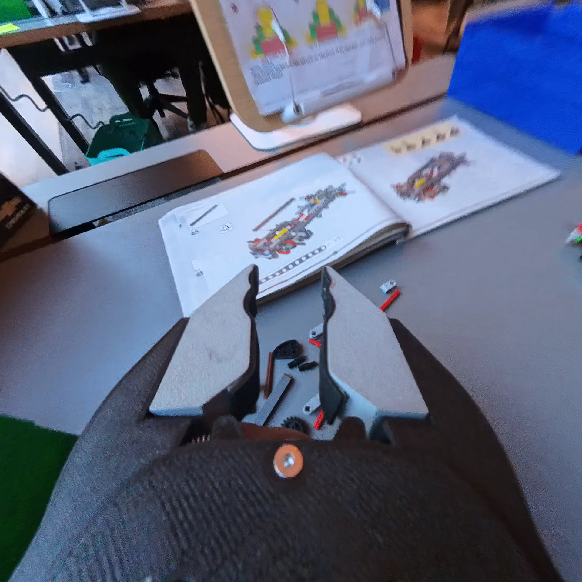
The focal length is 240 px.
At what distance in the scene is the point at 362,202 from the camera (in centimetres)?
28.9

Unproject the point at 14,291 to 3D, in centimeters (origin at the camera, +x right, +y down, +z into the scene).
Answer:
(-31.9, 0.1, 28.1)

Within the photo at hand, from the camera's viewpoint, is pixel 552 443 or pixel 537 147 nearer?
pixel 552 443

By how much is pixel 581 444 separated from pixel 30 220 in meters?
0.650

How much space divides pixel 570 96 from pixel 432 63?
38.4 centimetres

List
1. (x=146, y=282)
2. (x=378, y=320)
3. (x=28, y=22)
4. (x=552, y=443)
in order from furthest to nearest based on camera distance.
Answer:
(x=28, y=22), (x=146, y=282), (x=552, y=443), (x=378, y=320)

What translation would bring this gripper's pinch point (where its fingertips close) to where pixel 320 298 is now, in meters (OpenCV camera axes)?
(0.032, 0.023, 0.105)

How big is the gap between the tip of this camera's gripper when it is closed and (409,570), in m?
0.130

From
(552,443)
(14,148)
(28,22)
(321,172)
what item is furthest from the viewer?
(14,148)

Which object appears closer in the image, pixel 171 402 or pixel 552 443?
pixel 171 402

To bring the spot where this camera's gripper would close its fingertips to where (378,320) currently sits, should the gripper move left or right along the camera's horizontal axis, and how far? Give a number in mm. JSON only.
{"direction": "right", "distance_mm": 33}

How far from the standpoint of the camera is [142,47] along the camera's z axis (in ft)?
3.742

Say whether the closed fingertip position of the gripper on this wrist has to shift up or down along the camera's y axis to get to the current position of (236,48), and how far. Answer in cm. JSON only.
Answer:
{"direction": "up", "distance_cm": 27.4}

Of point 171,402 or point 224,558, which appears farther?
point 171,402

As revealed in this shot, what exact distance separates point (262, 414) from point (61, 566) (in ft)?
0.544

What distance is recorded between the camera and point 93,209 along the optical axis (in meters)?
0.359

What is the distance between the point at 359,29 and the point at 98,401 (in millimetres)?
559

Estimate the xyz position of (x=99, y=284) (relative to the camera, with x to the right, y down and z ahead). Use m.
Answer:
(-0.221, -0.008, 0.282)

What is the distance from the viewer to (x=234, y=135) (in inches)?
18.08

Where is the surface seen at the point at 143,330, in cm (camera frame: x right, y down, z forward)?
(-14.8, 4.0, 24.6)

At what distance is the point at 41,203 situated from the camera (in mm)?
373

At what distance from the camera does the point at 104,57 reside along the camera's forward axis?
1.122 metres

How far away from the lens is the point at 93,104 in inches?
93.57

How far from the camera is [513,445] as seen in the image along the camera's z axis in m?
0.181

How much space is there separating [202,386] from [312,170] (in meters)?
0.355

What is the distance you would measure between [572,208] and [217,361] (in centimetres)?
46.1

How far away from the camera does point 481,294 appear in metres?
0.250
